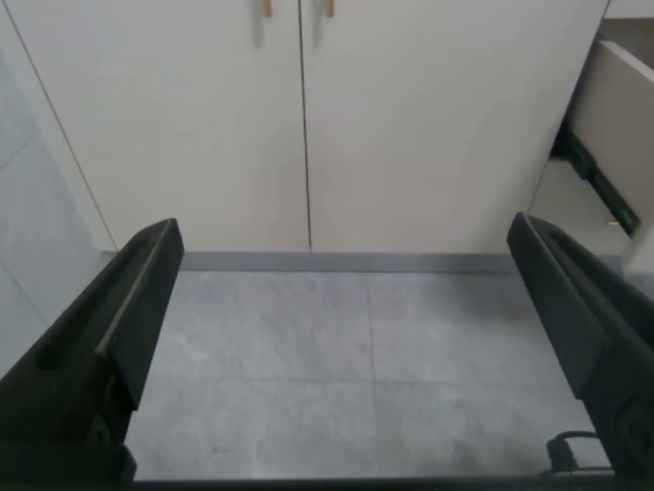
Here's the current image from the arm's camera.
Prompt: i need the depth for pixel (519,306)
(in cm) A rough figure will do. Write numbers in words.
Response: Ninety-four centimetres.

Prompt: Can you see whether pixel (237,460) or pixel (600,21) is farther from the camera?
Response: Pixel (237,460).

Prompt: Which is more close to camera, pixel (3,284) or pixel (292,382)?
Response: Pixel (3,284).

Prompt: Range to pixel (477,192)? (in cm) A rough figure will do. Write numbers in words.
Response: Eighty centimetres.

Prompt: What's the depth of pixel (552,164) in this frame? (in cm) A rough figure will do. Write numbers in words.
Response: Seventy-five centimetres.

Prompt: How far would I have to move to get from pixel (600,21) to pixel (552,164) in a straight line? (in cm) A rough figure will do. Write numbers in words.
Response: Twenty-three centimetres.

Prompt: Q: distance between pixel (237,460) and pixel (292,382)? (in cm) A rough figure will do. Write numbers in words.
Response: Sixteen centimetres.

